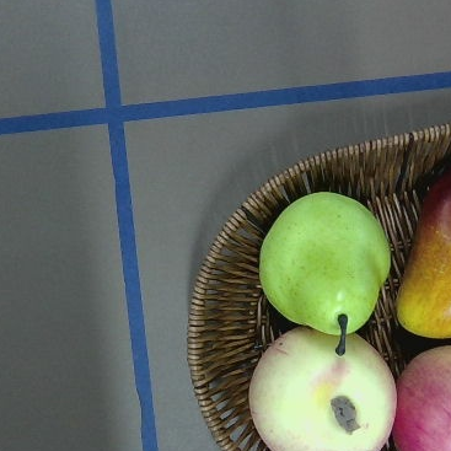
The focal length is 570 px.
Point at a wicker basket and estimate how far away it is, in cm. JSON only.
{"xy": [388, 171], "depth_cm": 34.1}
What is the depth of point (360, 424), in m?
0.294
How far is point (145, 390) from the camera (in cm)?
37.8
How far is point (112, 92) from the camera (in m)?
0.362
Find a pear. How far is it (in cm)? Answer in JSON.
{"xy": [326, 250], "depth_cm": 29.1}
